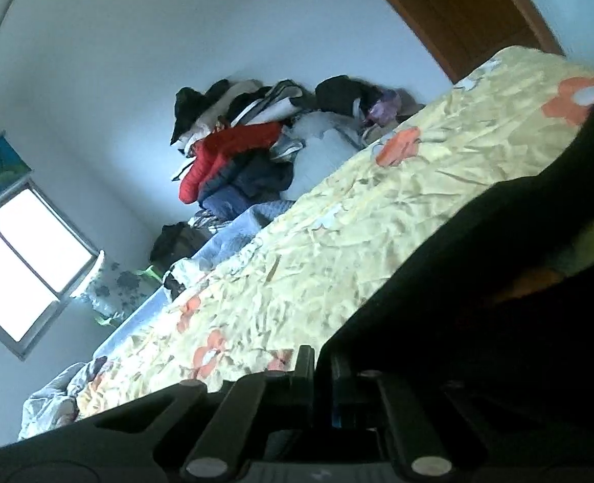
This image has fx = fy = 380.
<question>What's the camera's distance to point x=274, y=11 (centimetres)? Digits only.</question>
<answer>209.8</answer>
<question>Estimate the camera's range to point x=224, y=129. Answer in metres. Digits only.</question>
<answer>2.021</answer>
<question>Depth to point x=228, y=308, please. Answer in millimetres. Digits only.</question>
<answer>639</answer>
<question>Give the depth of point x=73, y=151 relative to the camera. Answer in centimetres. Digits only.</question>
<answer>288.0</answer>
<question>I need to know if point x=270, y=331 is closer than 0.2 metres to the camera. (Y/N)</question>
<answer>N</answer>
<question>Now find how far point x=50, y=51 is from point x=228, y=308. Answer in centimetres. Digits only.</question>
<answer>310.0</answer>
